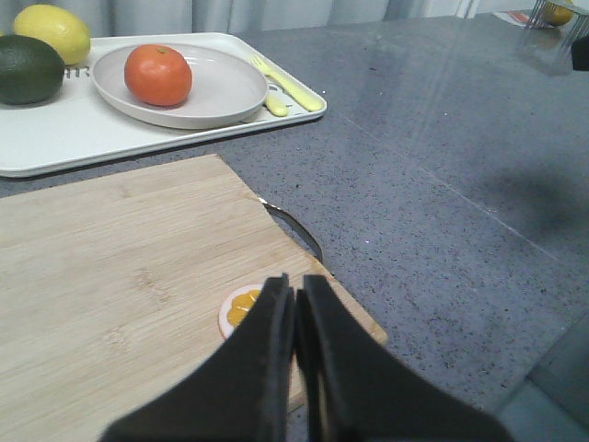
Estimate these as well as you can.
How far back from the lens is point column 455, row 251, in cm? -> Around 40.8 centimetres
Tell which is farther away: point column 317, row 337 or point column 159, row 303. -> Point column 159, row 303
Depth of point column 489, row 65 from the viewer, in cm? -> Around 86.9 centimetres
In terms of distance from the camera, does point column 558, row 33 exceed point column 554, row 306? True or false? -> True
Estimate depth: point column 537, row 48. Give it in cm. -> Around 104.0 centimetres
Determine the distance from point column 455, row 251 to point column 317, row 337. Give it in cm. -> Around 34.6 centimetres
